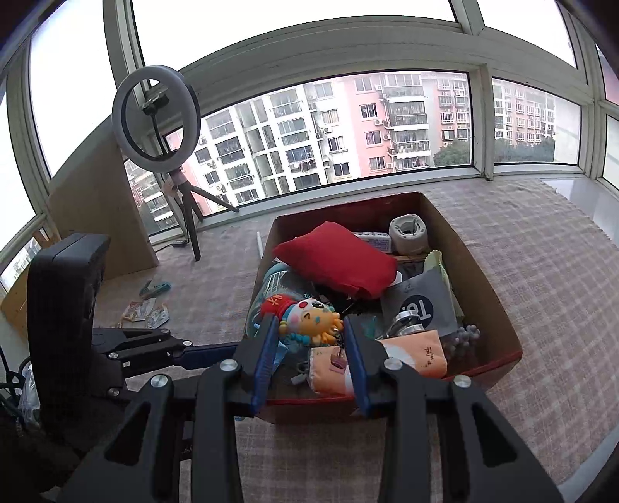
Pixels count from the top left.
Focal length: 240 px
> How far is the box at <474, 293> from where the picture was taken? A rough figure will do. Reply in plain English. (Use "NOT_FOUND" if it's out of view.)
Roughly 0.22 m.
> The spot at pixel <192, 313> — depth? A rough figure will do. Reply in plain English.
That's 0.39 m.
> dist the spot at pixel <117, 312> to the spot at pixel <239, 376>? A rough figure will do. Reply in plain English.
My estimate is 0.62 m.
